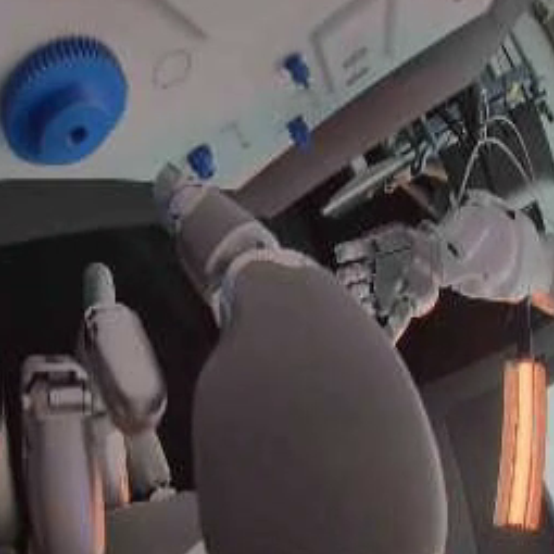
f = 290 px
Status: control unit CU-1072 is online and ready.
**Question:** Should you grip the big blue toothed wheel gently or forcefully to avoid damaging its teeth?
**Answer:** Gently

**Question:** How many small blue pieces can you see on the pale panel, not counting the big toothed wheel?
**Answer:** Three small pieces

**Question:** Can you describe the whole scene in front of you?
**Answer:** Grey robotic fingers reach towards a pale panel that holds a toothed blue wheel and some smaller blue pieces. Another robotic hand is visible on the right, with a cluttered background behind it. A bright orange strip stands out near the lower right.

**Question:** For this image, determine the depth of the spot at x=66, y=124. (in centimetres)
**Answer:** ~9.6 centimetres

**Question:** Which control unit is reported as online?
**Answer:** The control unit reported as online is CU-1072.

